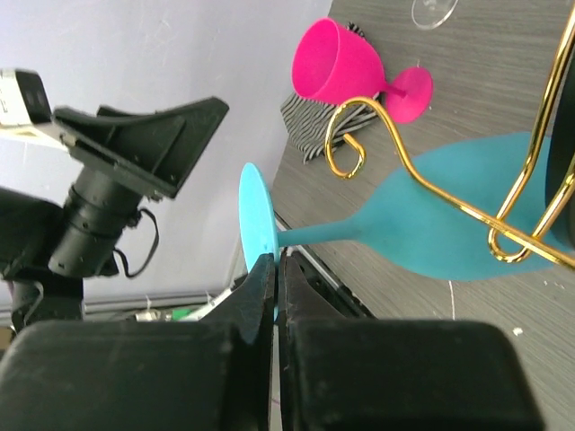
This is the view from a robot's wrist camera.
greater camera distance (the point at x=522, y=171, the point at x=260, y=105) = the point at x=260, y=105
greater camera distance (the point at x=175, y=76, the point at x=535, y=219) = the point at x=175, y=76
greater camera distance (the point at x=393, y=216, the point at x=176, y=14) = the point at x=176, y=14
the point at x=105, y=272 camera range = 348 mm
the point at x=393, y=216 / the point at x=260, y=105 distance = 615 mm
